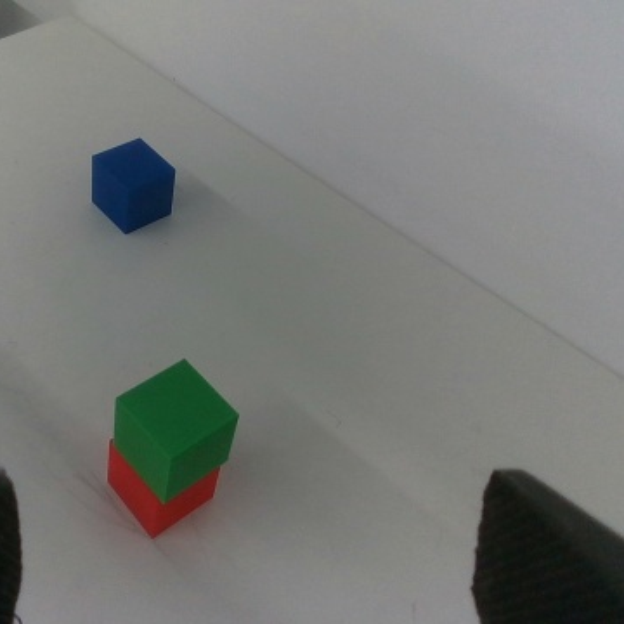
To reach the blue cube at [132, 172], which is stationary, would the green cube at [174, 416] move closer to the camera or farther from the camera?
[A] farther [B] closer
[A] farther
Tell me whether the green cube at [174, 416] needs to go down or up in the image to reach the blue cube at [132, 172].
[A] up [B] down
[A] up
Does the green cube at [174, 416] come in wider than 0.04 meters?
[A] No [B] Yes
[B] Yes
Would the robot find the blue cube at [132, 172] narrow enough for its fingers, which open to 0.04 meters?
[A] No [B] Yes
[A] No
